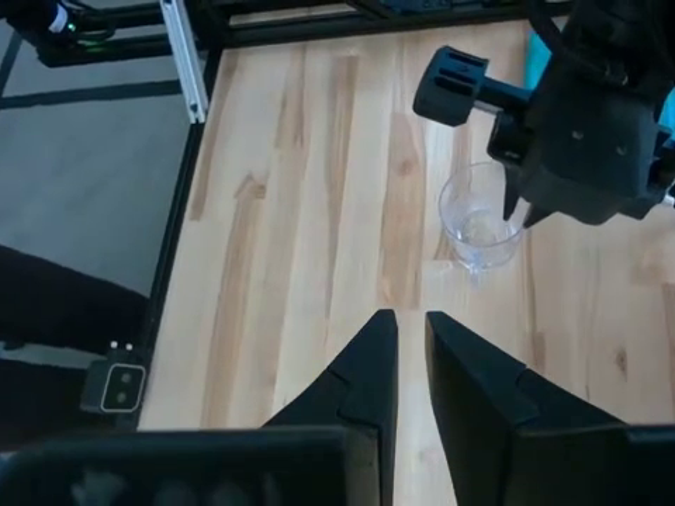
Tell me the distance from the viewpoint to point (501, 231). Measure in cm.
42.6 cm
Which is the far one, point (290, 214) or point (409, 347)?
point (290, 214)
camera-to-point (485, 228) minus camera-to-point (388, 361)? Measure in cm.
35.4 cm
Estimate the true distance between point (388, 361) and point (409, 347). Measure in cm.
35.0 cm
